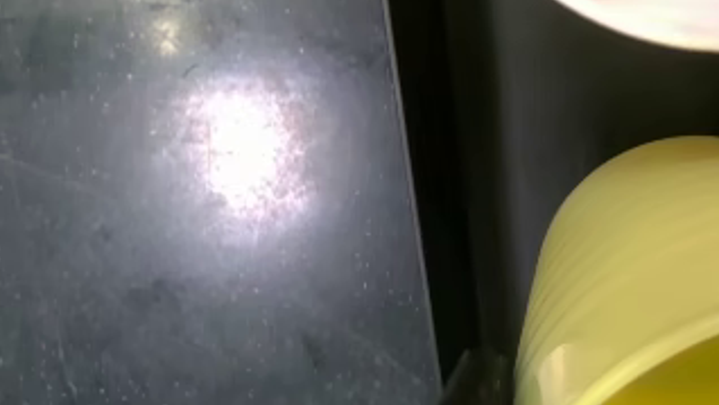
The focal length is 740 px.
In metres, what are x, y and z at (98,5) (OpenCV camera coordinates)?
(-0.059, -0.046, 0.180)

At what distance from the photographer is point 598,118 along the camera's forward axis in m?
0.166

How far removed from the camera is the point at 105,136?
0.191 metres

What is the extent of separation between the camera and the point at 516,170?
174 millimetres

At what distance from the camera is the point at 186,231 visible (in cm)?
19.8

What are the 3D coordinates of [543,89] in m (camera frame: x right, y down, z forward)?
(0.043, -0.026, 0.166)

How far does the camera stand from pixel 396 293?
0.649ft

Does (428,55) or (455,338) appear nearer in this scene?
(428,55)

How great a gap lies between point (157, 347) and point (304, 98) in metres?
0.081

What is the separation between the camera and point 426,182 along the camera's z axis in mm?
180

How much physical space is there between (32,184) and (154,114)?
0.120 ft

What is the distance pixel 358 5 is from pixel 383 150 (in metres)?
0.036

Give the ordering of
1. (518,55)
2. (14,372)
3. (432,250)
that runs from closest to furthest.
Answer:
(518,55)
(432,250)
(14,372)

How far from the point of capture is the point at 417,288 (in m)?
0.197

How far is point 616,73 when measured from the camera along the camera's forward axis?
0.162m

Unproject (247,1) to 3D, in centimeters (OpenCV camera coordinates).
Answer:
(-2.5, -4.7, 17.6)

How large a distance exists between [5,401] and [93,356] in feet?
0.097

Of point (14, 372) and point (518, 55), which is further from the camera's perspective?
point (14, 372)

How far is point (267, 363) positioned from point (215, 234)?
40 mm

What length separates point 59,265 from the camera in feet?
0.670

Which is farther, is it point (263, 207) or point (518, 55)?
point (263, 207)

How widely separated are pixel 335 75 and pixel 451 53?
0.095ft

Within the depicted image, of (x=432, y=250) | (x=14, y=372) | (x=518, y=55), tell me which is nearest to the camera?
(x=518, y=55)
